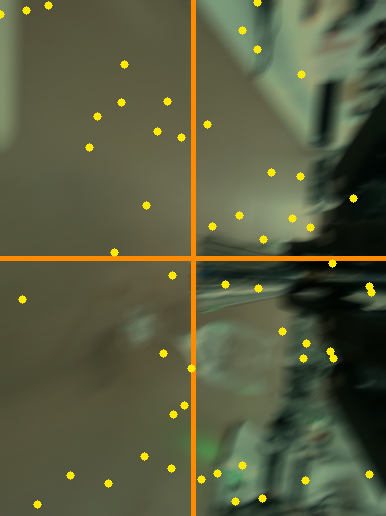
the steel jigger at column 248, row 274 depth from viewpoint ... 14.5 cm.
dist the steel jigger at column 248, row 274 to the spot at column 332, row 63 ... 132.6 cm.
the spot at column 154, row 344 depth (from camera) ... 49.7 cm.
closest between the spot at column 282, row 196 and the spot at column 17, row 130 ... The spot at column 17, row 130.
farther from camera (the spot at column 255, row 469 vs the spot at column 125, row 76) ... The spot at column 255, row 469.
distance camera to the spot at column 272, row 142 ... 87.7 cm.
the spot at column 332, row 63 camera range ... 114.9 cm.
